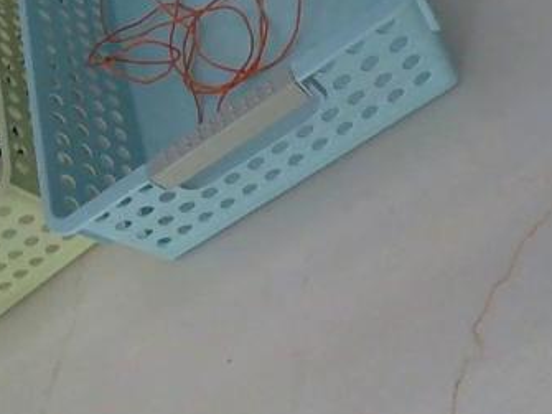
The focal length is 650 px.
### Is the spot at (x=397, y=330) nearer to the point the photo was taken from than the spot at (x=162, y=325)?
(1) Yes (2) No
1

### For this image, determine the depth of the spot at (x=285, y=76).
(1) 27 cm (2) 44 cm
1

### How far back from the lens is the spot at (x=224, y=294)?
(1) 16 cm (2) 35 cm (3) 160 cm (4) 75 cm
2

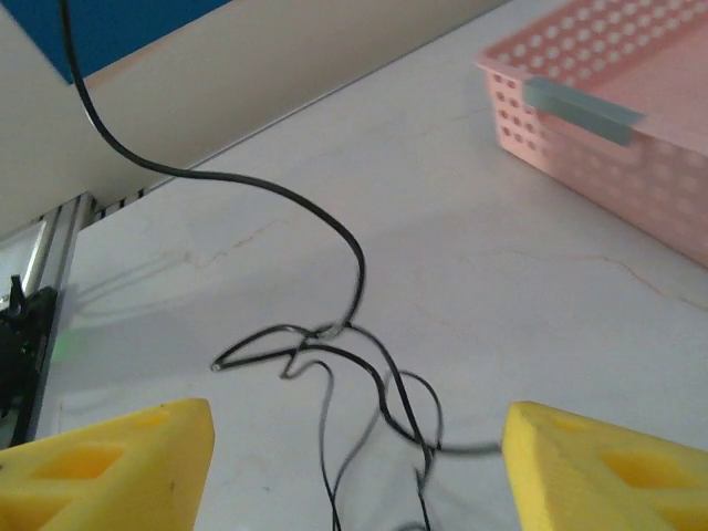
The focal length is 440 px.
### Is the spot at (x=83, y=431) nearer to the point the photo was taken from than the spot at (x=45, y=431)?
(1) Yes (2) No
1

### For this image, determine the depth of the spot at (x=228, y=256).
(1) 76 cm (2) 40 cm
2

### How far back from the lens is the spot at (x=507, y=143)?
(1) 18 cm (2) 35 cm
2

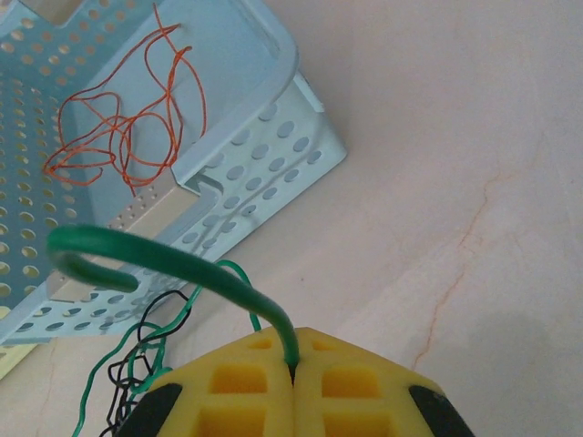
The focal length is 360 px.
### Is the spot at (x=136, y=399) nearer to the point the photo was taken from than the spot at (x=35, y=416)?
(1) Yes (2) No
1

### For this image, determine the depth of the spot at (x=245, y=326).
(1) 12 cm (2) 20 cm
2

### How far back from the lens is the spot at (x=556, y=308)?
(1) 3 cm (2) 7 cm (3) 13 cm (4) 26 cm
3

